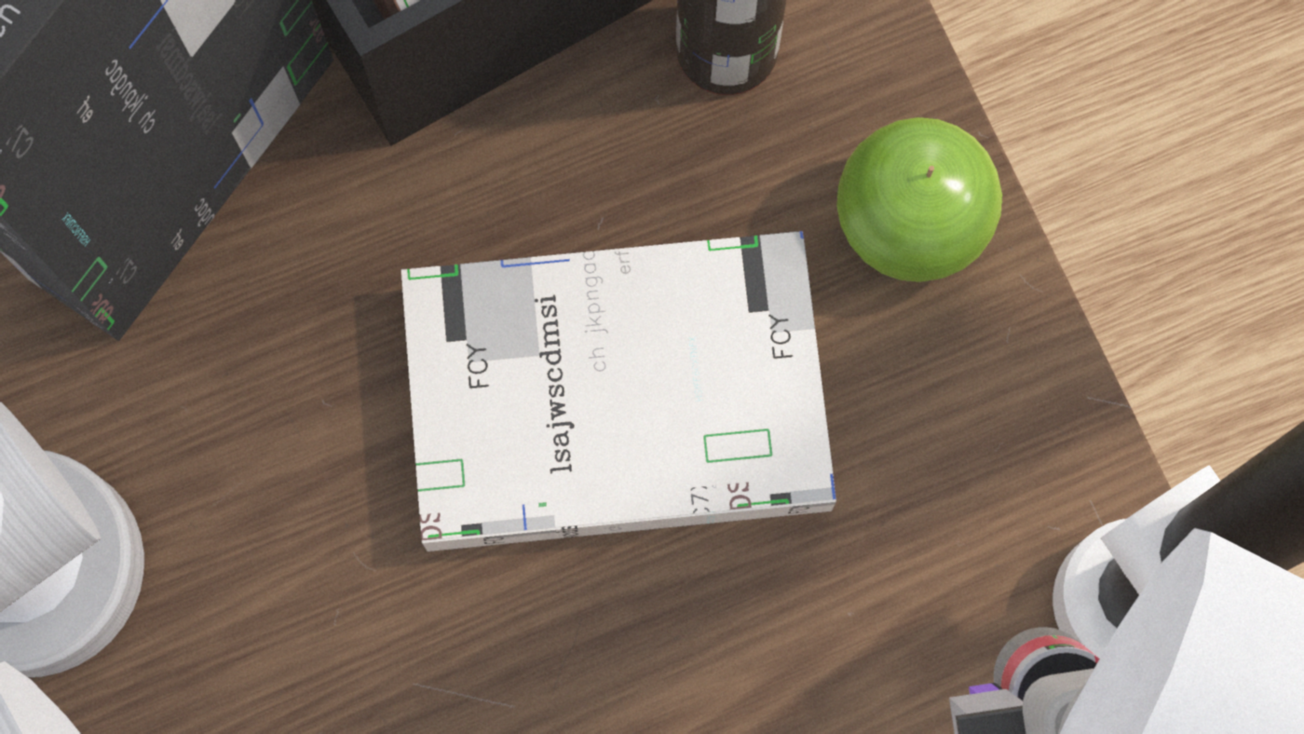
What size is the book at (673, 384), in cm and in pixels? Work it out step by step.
Real size ≈ 19.8 cm
Edges: (411, 410), (818, 370)
Size in the image = sqrt((818 - 411)^2 + (410 - 370)^2) = 409 px
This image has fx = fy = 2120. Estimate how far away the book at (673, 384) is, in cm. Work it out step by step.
Depth = focal length * real size / size in the image = 2120 * 19.8 / 409 = 102.6 cm
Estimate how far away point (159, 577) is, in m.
1.03
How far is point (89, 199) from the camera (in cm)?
93.2
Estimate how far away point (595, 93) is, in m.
1.09
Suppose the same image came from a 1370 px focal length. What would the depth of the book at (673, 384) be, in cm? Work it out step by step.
Depth = focal length * real size / size in the image = 1370 * 19.8 / 409 = 66.3 cm
